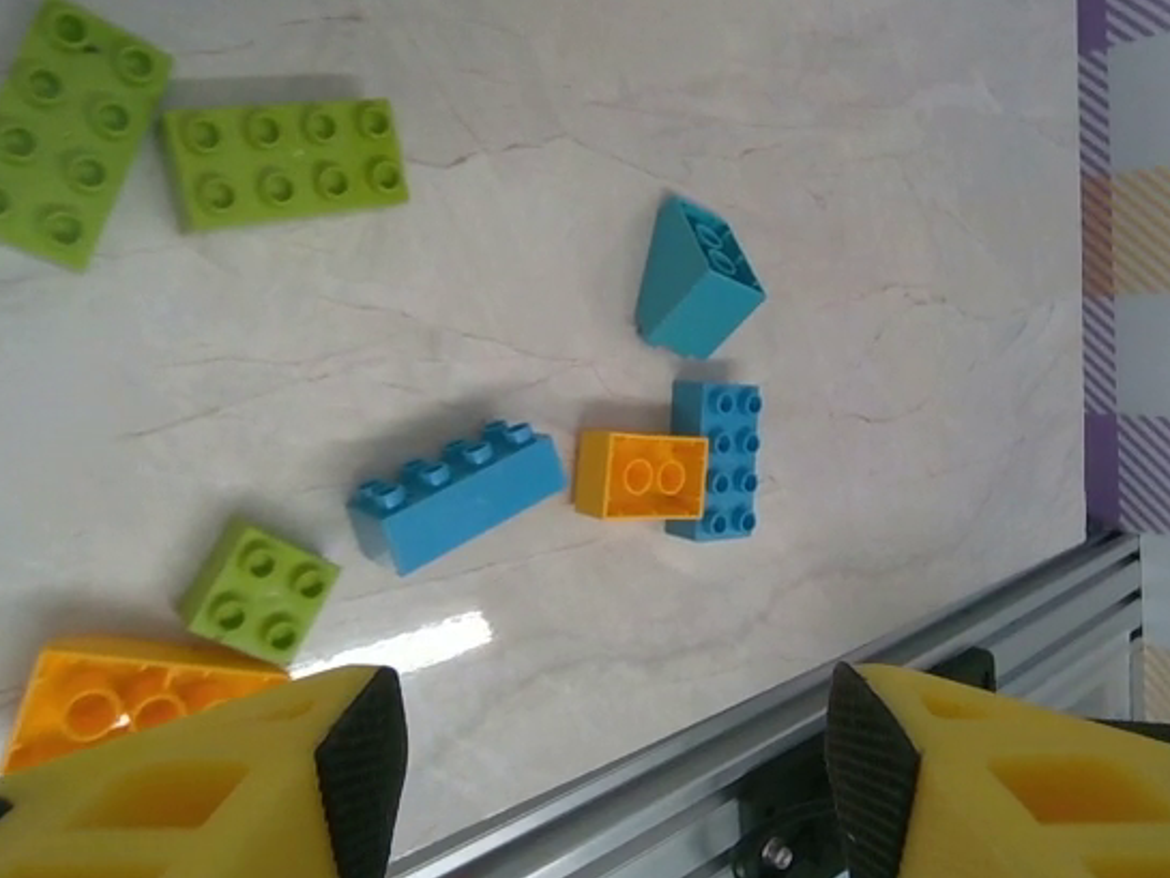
Query: If this image were mirrored left-to-right, would the orange brick at [642, 477] then be to the right or left of the blue brick at [456, 496]?
Result: Left.
Query: If this photo were flipped horizontally, which side of the orange brick at [642, 477] would the blue brick at [456, 496] appear on, left or right?
Result: Right.
